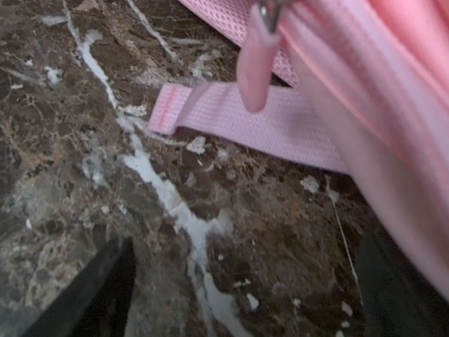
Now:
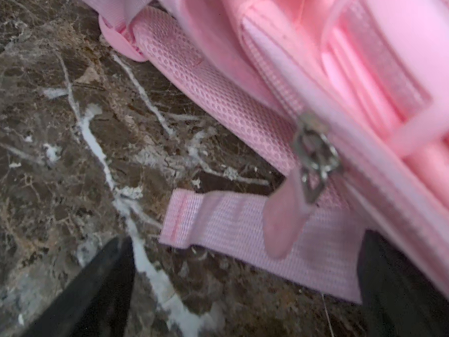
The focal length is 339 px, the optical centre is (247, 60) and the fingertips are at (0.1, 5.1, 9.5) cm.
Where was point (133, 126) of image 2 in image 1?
[135, 50]
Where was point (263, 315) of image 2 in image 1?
[272, 221]
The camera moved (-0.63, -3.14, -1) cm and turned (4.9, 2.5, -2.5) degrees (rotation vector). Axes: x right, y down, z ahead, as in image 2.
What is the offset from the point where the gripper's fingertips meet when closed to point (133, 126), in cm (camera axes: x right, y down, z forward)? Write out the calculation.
Same point in image 1: (135, 50)
Lens distortion: small, but non-square pixels can throw off triangulation
Estimated depth: about 22.1 cm
Right of the camera: about -7.4 cm
Down from the camera: about 4.0 cm
From the fingertips = (right, down, depth) - fingertips = (-7.4, 4.0, 22.1) - (0.1, 5.1, 9.5) = (-7.5, -1.1, 12.6) cm
Between the fingers? no
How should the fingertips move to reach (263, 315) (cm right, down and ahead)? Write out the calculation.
Same point in image 1: (272, 221)
Lens distortion: small, but non-square pixels can throw off triangulation
Estimated depth: about 16.9 cm
Right of the camera: about 0.8 cm
Down from the camera: about 11.9 cm
From the fingertips = (right, down, depth) - fingertips = (0.8, 11.9, 16.9) - (0.1, 5.1, 9.5) = (0.7, 6.8, 7.4) cm
Between the fingers? no
